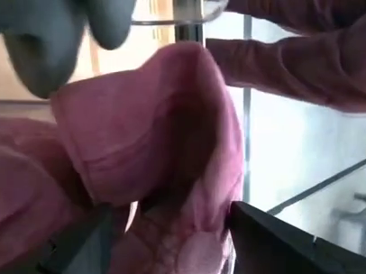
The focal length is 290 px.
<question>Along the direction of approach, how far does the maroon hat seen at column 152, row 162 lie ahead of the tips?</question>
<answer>1.1 centimeters.</answer>
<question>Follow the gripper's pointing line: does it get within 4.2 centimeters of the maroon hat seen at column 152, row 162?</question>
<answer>Yes.</answer>
